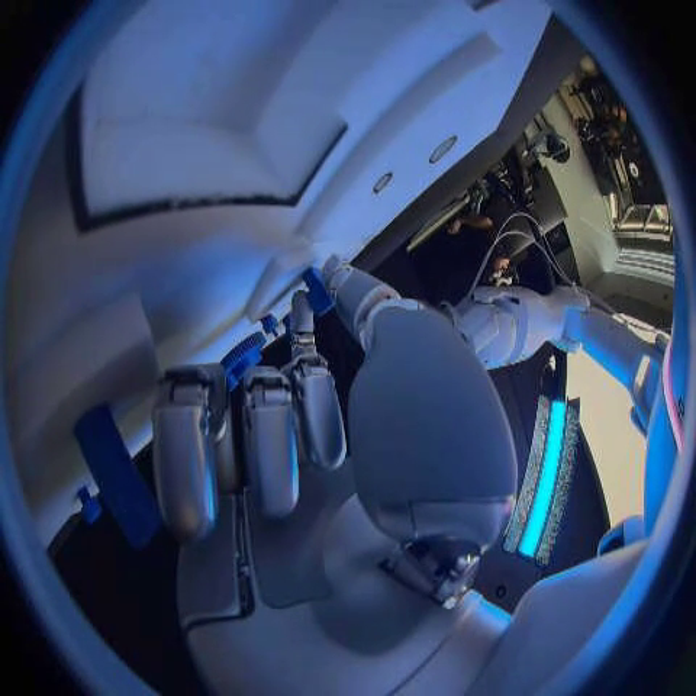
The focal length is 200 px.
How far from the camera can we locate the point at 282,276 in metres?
0.10

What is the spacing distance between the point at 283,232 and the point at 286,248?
0.046ft

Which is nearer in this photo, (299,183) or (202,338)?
(299,183)

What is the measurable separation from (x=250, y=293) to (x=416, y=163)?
4.70 inches

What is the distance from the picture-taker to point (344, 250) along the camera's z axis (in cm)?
15.6

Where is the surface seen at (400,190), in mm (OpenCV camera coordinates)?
(42, -91, 120)

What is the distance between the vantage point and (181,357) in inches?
3.73

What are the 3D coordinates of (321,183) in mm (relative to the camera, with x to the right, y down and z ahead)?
(-10, -57, 73)

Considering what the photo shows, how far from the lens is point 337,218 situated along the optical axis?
0.09 metres

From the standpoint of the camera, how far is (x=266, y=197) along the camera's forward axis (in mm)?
33

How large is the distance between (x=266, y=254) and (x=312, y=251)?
0.117 feet

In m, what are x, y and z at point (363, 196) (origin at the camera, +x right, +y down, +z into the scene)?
(0.010, -0.064, 0.091)

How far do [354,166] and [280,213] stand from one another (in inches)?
1.40

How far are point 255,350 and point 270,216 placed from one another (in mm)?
141

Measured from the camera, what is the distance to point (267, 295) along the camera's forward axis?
0.11 metres

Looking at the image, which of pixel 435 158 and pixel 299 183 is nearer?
pixel 299 183

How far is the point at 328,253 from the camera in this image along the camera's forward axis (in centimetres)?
13.6

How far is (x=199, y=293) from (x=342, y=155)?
0.08 meters

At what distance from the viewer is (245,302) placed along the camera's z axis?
0.375 feet

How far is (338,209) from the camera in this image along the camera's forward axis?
0.09 meters
